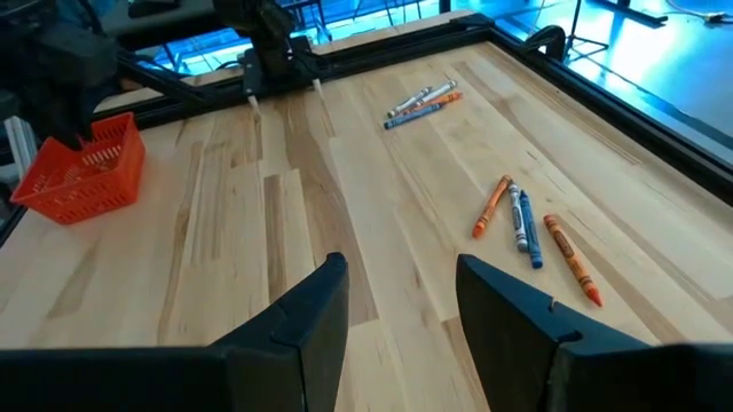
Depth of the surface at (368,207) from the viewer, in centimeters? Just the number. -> 38.8
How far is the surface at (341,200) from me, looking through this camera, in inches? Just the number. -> 15.8
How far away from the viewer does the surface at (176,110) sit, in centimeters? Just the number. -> 59.8
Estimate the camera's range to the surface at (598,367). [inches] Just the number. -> 1.9
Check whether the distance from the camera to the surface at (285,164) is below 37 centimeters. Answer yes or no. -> No.
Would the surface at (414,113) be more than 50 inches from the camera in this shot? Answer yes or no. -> No.
